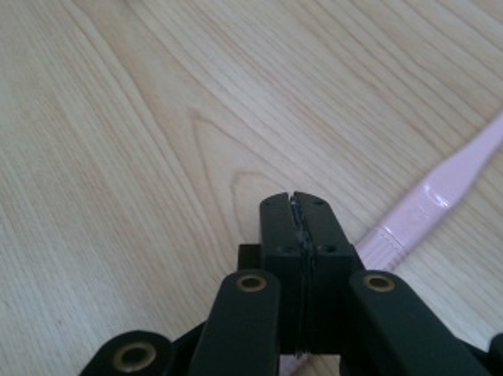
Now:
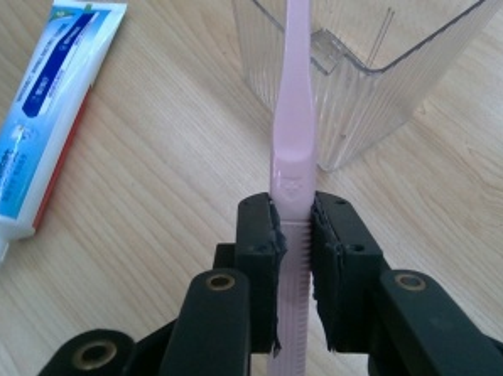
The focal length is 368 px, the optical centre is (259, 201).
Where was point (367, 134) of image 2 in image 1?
out of view
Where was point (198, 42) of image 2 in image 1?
out of view
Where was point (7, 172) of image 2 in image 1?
out of view
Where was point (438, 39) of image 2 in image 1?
out of view
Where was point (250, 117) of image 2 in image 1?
out of view
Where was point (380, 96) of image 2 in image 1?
out of view
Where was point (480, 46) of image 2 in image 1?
out of view
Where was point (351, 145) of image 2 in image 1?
out of view
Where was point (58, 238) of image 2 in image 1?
out of view
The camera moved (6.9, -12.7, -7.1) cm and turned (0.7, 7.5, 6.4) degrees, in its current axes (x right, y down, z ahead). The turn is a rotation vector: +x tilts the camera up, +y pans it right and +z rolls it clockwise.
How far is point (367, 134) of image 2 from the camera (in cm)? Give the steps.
Same point in image 1: out of view, so can't triangulate
Depth by eye: about 20.9 cm
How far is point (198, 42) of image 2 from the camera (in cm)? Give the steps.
Same point in image 1: out of view, so can't triangulate
Depth by eye: about 28.0 cm
